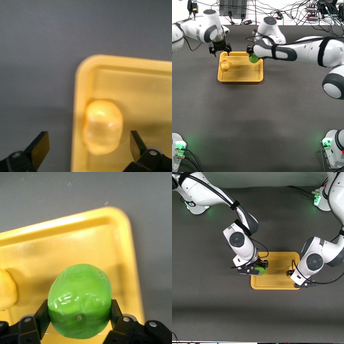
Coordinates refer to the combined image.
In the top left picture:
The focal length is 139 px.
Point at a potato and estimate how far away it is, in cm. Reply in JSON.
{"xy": [103, 130], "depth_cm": 20.5}
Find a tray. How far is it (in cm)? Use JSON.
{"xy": [154, 89], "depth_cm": 22.7}
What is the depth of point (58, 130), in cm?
25.4
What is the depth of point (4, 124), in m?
0.25
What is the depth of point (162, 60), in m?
0.22
